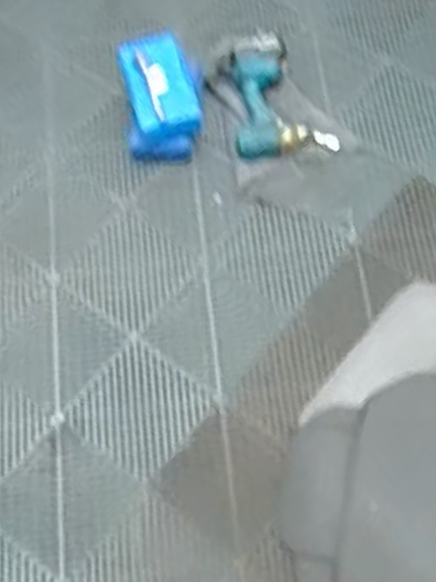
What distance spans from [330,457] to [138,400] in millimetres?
345

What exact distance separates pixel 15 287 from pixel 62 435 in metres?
0.308

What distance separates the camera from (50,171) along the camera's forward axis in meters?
1.804

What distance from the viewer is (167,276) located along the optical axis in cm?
167.5

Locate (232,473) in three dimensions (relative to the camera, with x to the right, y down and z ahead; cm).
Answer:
(2.4, 30.5, 149.5)

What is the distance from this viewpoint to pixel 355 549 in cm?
138.7

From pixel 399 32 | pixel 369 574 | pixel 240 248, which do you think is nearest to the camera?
pixel 369 574

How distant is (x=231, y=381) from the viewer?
5.179 ft

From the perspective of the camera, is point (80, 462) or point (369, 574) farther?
point (80, 462)

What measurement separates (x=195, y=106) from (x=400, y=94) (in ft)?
1.435

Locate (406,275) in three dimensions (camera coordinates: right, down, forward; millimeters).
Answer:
(344, -29, 1649)

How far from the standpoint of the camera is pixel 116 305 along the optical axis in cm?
165.7

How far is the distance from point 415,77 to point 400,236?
0.389 metres

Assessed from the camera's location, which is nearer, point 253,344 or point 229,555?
point 229,555

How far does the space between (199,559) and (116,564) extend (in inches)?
5.28

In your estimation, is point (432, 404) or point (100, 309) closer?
point (432, 404)

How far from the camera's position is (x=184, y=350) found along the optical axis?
5.287 feet

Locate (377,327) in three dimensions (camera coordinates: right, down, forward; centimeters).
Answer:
(27.9, 6.4, 157.6)

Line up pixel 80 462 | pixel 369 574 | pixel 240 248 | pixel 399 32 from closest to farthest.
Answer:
pixel 369 574 < pixel 80 462 < pixel 240 248 < pixel 399 32

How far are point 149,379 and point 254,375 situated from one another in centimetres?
18.3

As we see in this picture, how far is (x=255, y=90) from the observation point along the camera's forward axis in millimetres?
1802

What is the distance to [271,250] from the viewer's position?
169.1 cm

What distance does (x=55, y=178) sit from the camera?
179.5 centimetres
